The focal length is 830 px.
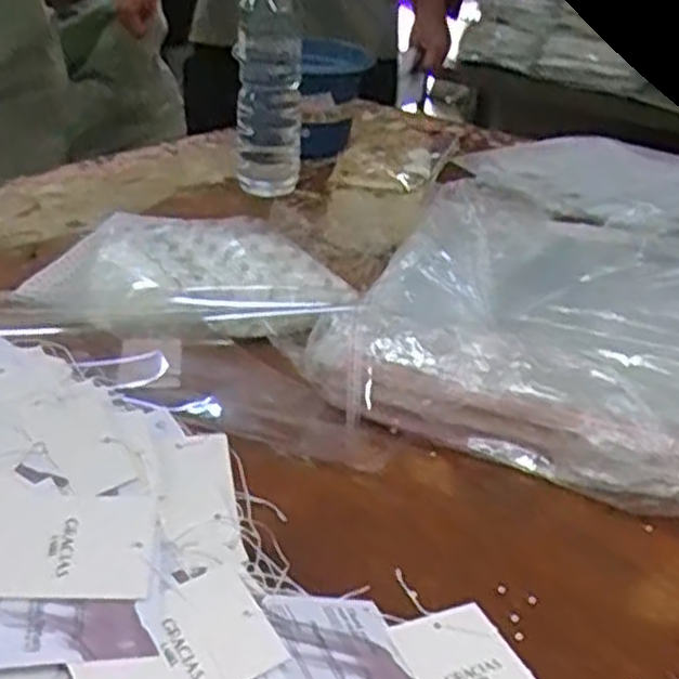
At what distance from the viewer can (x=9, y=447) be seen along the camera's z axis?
0.463m

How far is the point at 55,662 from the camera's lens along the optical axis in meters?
0.367

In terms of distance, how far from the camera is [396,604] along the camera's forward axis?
1.559ft

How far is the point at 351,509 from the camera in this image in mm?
555

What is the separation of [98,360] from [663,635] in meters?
0.458

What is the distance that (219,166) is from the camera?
4.031ft

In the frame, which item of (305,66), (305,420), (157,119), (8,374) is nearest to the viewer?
(8,374)

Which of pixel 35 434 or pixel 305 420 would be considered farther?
pixel 305 420

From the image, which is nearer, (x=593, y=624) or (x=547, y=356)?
(x=593, y=624)

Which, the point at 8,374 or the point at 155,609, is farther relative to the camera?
the point at 8,374

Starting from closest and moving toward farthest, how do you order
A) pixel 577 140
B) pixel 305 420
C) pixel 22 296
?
pixel 305 420 < pixel 22 296 < pixel 577 140

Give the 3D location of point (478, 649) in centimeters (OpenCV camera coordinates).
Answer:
(7.6, 17.0, 45.2)

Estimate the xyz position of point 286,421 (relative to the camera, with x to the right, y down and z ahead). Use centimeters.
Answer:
(-4.2, 6.5, 64.9)

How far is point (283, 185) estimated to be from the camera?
1.062 meters

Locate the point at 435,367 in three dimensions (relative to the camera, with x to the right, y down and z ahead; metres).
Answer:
(0.069, 0.020, 0.597)

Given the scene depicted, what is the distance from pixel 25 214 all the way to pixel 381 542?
63.5cm

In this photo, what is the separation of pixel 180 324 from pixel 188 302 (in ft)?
0.078

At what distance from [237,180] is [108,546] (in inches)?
29.12

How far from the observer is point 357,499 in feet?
1.857

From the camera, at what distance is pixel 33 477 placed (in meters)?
0.452

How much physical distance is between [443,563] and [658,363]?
25.6cm

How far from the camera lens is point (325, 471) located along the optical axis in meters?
0.588

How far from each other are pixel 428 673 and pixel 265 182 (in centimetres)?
77.1
